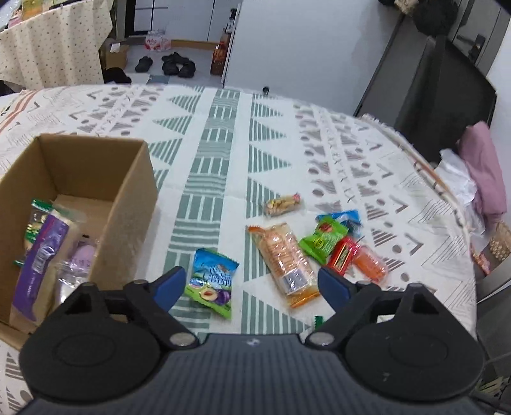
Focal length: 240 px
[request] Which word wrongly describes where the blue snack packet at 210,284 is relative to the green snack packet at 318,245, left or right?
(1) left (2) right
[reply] 2
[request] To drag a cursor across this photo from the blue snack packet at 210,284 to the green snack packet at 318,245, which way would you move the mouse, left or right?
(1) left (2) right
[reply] 2
